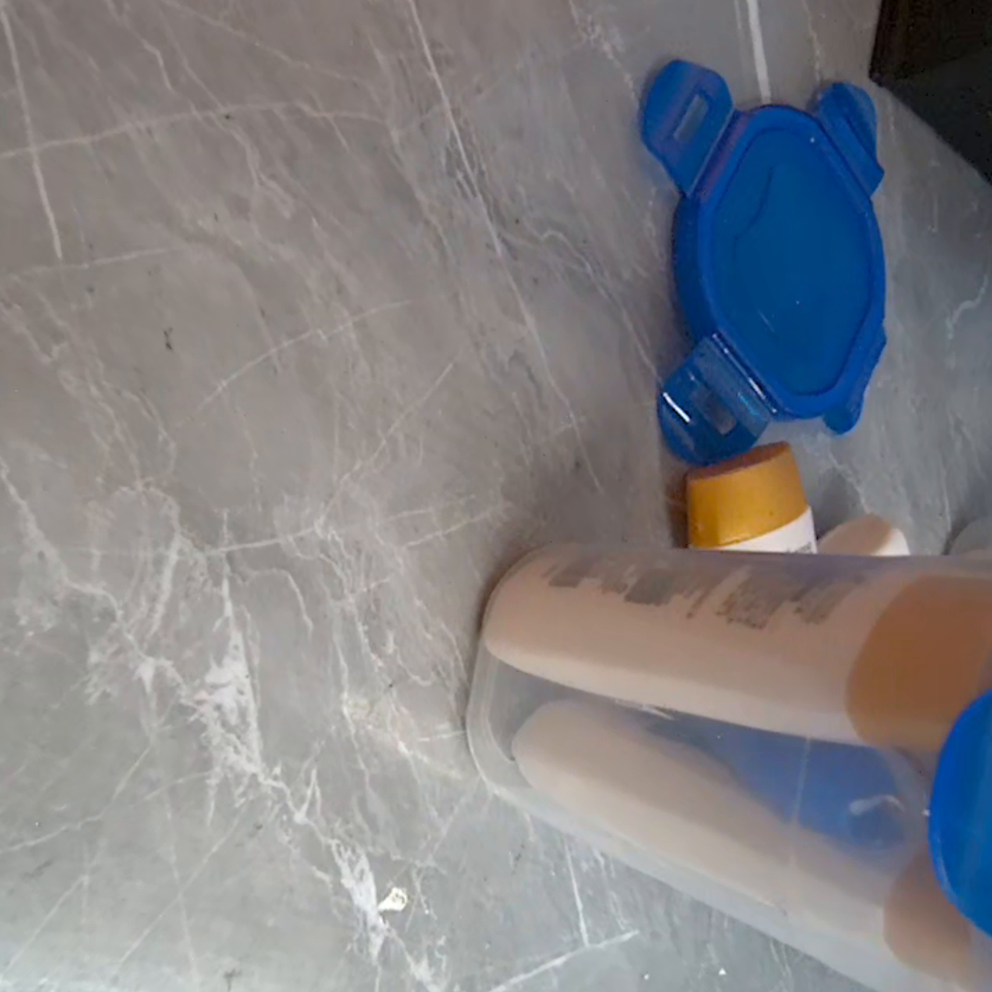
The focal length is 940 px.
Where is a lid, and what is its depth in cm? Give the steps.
Position in the image: (745, 496)
Endpoints: (685, 517), (800, 477)
Span in the image = √((800 − 685)² + (517 − 477)²) = 122 px
True span ≈ 3.5 cm
Depth = focal length × true span ÷ span in the image = 940 × 3.5 ÷ 122 = 27.0 cm
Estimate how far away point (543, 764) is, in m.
0.222
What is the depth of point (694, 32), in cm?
26.3
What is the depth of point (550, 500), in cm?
25.0
